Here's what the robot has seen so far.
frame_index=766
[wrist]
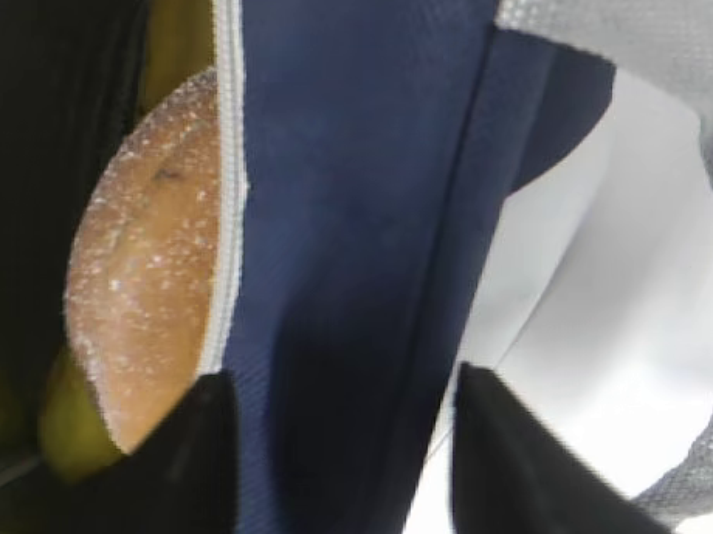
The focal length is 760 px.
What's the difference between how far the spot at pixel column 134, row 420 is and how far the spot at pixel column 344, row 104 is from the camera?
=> It's 5.4 centimeters farther away.
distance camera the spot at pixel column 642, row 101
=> That's 24.4 centimeters.
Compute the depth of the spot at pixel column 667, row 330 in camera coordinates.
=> Somewhere near 24.2 centimeters.
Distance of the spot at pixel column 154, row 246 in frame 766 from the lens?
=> The camera is 14.4 centimeters from the spot at pixel column 154, row 246 in frame 766.
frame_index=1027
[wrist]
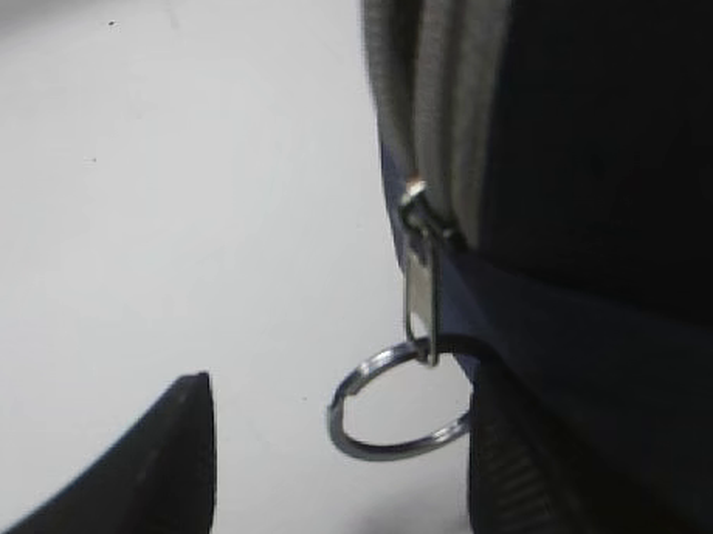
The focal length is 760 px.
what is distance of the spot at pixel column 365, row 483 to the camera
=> 18.5 centimeters or so.
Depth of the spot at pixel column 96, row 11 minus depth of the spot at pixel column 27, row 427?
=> By about 15.2 centimeters.
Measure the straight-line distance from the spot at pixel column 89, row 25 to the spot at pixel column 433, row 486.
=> Close to 28.1 centimeters.
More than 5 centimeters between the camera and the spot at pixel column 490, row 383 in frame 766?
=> Yes.
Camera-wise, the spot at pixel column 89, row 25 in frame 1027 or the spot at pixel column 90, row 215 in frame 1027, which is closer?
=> The spot at pixel column 90, row 215 in frame 1027, I think.
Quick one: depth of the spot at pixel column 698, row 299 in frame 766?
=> That's 23.7 centimeters.
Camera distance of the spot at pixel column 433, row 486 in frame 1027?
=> The spot at pixel column 433, row 486 in frame 1027 sits about 18.1 centimeters away.
